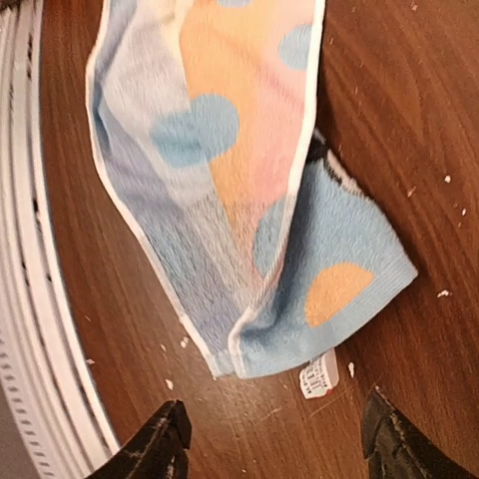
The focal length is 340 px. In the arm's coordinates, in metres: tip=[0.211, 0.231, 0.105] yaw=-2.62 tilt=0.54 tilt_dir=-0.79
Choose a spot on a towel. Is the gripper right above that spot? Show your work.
Towel: at (276, 259)
Where the gripper would land: (297, 362)
Gap right in the picture ≈ -0.009 m
Gap up in the picture ≈ 0.051 m
Picture right, in the arm's axes = (cos(yaw), sin(yaw)) = (cos(-2.62), sin(-2.62)) = (-0.867, -0.498)
Picture up, in the arm's axes = (-sin(yaw), cos(yaw)) = (0.498, -0.867)
Move = gap right × picture right + gap up × picture up = -0.009 × (-0.867, -0.498) + 0.051 × (0.498, -0.867) = (0.033, -0.040) m
Target = tip + move = (0.211, 0.231) + (0.033, -0.040) = (0.244, 0.191) m
Length of the move = √(0.033² + (-0.040)²) = 0.052 m
Lined up (within 0.02 m)? 0.052 ≥ 0.02, so no
